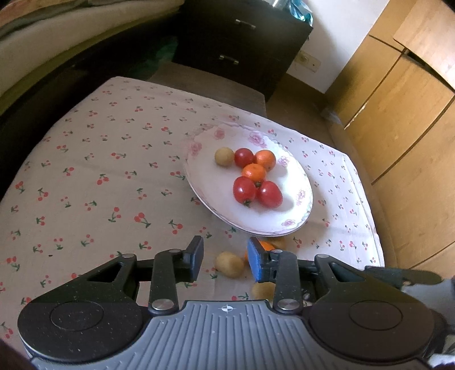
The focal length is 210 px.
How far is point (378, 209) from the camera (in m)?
0.729
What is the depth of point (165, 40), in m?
0.666
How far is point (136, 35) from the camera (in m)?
0.420
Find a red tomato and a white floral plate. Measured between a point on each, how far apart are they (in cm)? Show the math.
Red tomato: pixel (269, 195), depth ≈ 26.2 cm
White floral plate: pixel (210, 181), depth ≈ 26.8 cm
Gap across the image ≈ 7.5 cm
Depth gap = 26.8 − 26.2 = 0.6 cm
Distance = √(gap across the image² + depth gap²) = √(7.5² + 0.6²) = 7.5 cm
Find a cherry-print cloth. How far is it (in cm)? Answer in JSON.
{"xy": [103, 189], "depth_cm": 20.9}
